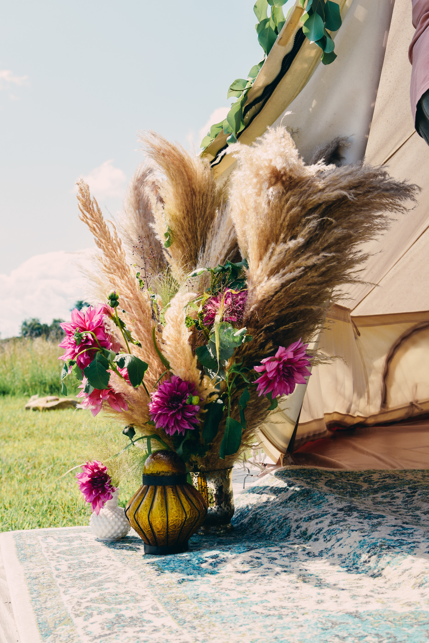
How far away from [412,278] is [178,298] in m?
2.07

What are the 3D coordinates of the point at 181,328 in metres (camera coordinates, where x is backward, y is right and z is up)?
(-1.30, -0.09, -0.02)

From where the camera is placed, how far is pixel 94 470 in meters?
1.55

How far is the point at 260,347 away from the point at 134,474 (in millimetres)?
585

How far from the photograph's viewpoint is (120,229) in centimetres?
173

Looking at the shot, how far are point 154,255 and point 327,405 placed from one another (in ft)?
5.07

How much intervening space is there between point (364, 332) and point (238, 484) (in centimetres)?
119

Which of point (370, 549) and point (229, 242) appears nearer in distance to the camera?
point (370, 549)

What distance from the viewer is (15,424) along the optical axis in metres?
4.94

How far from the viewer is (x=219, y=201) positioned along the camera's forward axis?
1.67 m

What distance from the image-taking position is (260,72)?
5.52 feet

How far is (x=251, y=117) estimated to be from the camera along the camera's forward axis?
5.82 ft

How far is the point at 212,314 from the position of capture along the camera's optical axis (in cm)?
138

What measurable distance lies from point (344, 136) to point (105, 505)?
143cm

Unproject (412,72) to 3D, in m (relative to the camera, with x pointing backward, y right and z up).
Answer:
(-1.31, 0.52, 0.66)

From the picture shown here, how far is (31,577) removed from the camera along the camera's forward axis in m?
1.26

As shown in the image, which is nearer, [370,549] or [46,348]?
[370,549]

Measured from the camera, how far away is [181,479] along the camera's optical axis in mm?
1398

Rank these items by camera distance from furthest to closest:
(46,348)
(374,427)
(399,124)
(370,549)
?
1. (46,348)
2. (374,427)
3. (399,124)
4. (370,549)

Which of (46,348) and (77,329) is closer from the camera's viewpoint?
(77,329)

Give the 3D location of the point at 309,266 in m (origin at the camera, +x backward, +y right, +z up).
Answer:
(-1.37, 0.26, 0.15)

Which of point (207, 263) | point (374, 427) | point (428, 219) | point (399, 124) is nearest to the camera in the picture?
point (207, 263)

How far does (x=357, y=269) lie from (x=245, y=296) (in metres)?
1.23
